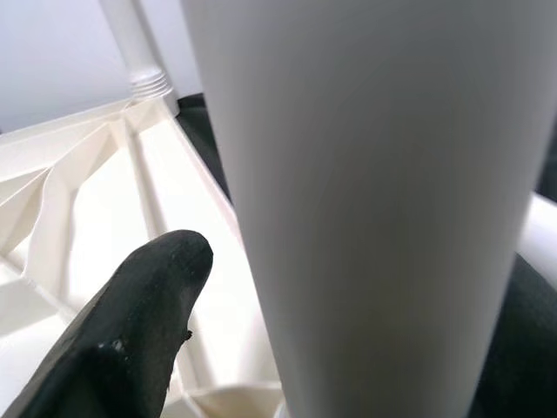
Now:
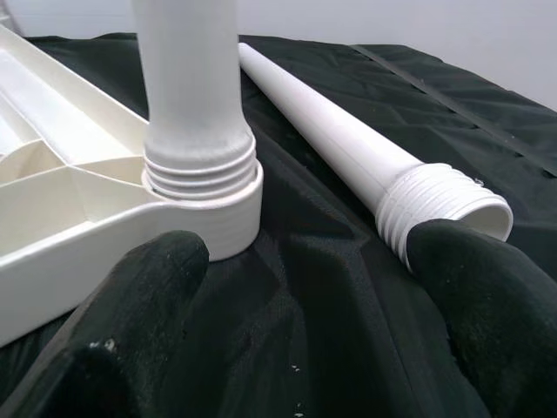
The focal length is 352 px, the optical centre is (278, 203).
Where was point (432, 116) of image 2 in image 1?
out of view
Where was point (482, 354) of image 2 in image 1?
on the gripper
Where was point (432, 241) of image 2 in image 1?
on the gripper
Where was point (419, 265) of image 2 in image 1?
on the gripper
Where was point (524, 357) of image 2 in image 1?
on the gripper
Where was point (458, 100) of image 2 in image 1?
out of view
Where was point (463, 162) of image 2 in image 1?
out of view
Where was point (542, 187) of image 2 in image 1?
out of view
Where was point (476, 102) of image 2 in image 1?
out of view
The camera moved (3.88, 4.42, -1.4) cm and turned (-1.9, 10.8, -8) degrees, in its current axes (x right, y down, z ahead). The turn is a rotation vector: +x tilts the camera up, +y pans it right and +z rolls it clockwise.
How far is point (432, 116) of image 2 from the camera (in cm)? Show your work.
In image 1: out of view, so can't triangulate
Depth ~ 33.0 cm
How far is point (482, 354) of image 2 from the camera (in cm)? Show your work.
In image 1: it moves with the camera, so can't triangulate
Depth ~ 6.9 cm
